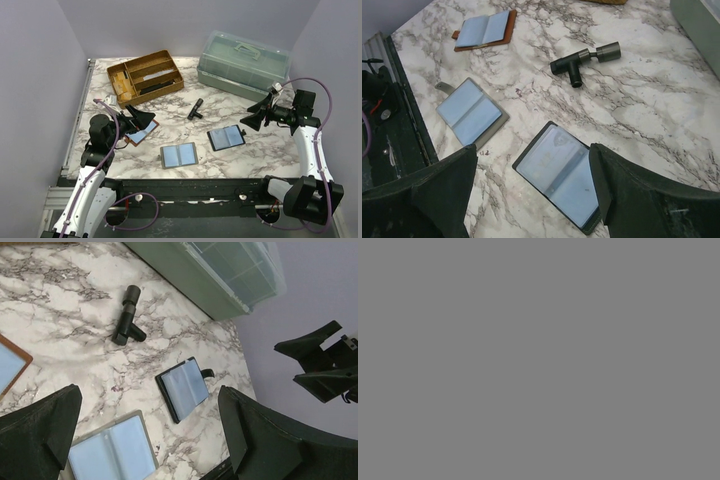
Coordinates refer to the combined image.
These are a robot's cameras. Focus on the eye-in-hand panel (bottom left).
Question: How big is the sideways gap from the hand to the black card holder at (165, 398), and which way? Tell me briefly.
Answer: Something like 0.7 inches to the right.

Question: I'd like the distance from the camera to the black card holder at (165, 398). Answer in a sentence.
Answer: The camera is 18.9 inches from the black card holder at (165, 398).

